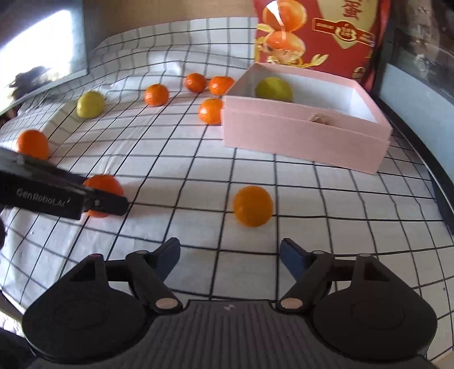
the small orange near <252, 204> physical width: 3.3 cm.
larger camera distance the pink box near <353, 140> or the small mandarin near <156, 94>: The small mandarin.
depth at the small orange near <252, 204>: 16.4 cm.
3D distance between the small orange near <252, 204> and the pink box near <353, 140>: 14.3 cm.
